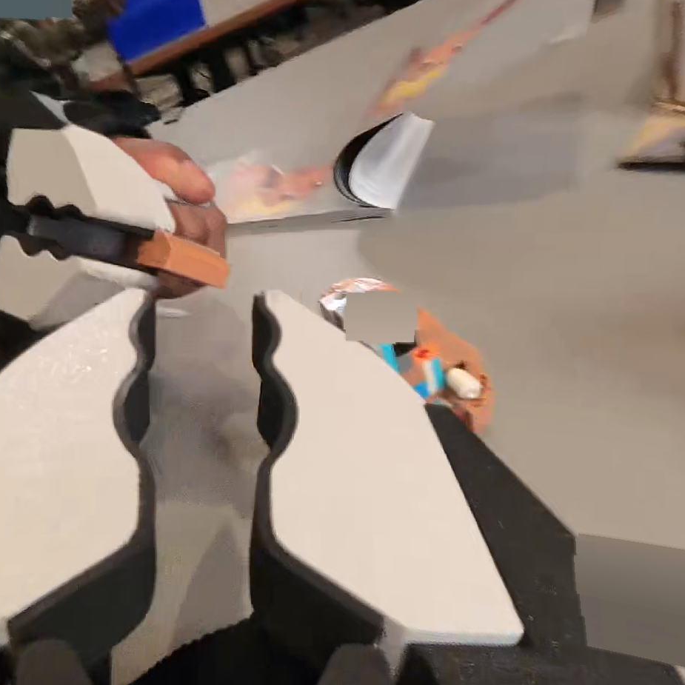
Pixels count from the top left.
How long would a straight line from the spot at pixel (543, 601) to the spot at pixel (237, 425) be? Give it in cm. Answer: The distance of the spot at pixel (543, 601) from the spot at pixel (237, 425) is about 21.7 cm.
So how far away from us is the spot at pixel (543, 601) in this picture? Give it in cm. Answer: The estimated depth of the spot at pixel (543, 601) from the camera is 7.4 cm.
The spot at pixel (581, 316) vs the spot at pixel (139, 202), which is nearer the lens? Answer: Of the spot at pixel (581, 316) and the spot at pixel (139, 202), the lower depth value goes to the spot at pixel (139, 202).
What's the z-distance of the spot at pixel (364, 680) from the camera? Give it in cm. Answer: In camera coordinates, the spot at pixel (364, 680) has a depth of 6.1 cm.
